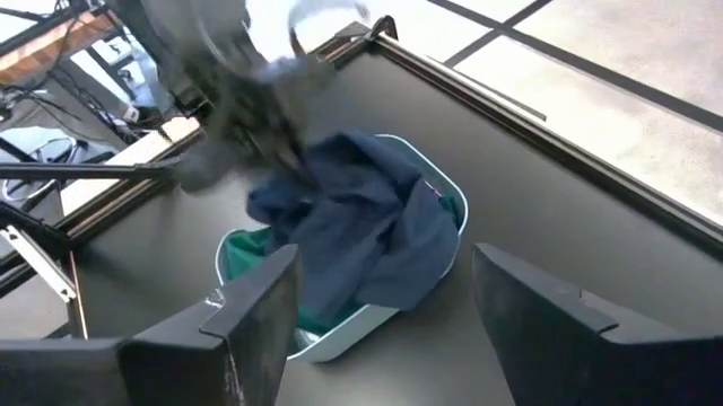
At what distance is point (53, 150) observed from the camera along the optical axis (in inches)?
83.87

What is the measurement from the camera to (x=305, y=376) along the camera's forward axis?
0.456m

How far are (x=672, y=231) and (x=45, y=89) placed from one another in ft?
6.368

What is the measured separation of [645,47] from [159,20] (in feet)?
7.106

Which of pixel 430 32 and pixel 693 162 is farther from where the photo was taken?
pixel 430 32

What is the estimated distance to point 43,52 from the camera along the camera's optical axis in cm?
131.4

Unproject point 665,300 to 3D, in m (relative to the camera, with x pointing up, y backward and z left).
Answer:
(-0.109, -0.405, -0.339)

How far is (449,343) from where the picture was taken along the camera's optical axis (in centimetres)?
43.6

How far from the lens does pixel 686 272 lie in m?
0.414

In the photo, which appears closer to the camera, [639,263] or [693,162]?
[639,263]

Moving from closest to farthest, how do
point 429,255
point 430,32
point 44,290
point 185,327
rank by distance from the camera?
point 185,327, point 429,255, point 44,290, point 430,32

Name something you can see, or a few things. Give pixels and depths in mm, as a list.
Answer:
- navy towel (362, 244): 388 mm

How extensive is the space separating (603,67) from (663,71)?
0.230 meters

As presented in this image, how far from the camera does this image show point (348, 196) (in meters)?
0.392

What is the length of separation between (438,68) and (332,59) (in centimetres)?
23.5

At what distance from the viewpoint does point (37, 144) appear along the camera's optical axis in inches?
81.61

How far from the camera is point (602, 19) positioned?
1900 millimetres

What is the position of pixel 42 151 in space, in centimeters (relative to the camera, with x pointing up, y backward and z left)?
(28.9, -209.0, 181.9)
